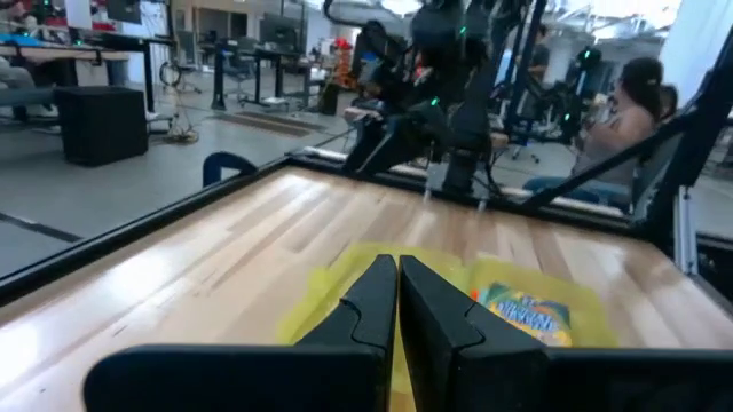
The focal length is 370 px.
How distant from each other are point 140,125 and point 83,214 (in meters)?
1.108

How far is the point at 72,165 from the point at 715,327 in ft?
10.929

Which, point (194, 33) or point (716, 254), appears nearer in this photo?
point (716, 254)

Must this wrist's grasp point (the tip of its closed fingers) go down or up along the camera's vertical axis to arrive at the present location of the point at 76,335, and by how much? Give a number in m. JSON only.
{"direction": "down", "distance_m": 0.085}

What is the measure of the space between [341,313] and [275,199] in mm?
565

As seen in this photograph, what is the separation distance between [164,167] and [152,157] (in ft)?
0.910

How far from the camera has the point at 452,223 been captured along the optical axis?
620 mm

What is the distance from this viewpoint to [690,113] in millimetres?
578

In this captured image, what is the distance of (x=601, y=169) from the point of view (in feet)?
2.083

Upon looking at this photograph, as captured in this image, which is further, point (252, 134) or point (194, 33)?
point (194, 33)

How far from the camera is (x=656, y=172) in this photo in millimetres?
655

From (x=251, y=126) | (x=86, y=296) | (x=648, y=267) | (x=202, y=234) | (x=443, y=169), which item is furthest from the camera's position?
(x=251, y=126)

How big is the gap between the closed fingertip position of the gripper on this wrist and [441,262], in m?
0.395

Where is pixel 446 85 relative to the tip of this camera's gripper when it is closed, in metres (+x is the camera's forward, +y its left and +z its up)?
(0.264, -0.067, 0.144)

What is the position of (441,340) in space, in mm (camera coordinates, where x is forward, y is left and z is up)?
(65, -13, -23)

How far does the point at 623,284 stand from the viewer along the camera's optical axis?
0.503m

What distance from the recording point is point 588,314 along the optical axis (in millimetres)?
426

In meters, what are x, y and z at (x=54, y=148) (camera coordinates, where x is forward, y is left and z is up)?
(2.832, 2.432, 0.472)

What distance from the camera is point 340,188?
27.63 inches

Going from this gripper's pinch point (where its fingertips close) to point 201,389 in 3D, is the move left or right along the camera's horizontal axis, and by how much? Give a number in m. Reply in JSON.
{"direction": "left", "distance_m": 0.026}

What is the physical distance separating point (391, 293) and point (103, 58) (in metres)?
3.512

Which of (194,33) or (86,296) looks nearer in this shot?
(86,296)

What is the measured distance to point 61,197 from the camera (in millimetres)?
2142

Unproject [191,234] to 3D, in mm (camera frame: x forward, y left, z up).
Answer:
(474, 228, -32)

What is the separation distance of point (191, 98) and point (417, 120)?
15.706 feet

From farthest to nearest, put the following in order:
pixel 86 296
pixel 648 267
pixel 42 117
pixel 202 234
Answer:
pixel 42 117, pixel 648 267, pixel 202 234, pixel 86 296

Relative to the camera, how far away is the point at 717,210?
293.0cm
